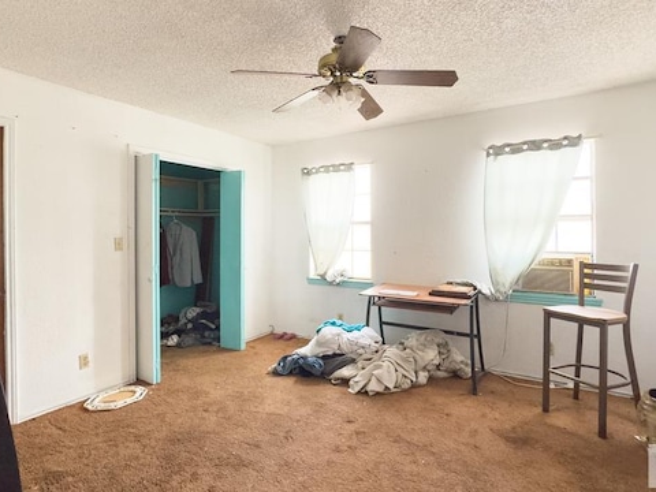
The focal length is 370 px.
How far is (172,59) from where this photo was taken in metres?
2.26

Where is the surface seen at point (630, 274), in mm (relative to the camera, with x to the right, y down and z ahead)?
(1935, 180, 2489)

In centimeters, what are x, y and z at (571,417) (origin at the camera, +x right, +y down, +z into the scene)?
(161, 113, 255)

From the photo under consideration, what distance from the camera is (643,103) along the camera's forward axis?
2.82m

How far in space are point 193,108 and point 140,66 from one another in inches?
31.9

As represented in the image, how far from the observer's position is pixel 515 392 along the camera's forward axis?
2.93 metres

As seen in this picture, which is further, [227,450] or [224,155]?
[224,155]

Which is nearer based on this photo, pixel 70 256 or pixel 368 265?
pixel 70 256

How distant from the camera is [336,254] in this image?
409 centimetres

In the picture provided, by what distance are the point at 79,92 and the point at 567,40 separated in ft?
10.5

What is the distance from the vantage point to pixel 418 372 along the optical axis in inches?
123

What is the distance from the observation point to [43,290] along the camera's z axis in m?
2.47

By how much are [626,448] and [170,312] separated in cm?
433

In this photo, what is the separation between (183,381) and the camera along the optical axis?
3042 mm

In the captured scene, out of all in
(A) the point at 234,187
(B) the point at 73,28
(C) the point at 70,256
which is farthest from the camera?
(A) the point at 234,187

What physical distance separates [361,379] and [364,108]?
6.54 ft

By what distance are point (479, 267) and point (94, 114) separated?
135 inches

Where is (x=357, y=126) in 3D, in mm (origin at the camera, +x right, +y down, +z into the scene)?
(288, -1213, 3816)

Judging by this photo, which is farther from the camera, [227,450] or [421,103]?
[421,103]

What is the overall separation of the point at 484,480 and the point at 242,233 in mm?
2868

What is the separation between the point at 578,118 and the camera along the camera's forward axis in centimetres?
302

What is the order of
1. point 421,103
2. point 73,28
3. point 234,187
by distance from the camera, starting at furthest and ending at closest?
point 234,187
point 421,103
point 73,28

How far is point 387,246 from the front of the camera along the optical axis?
3861 mm
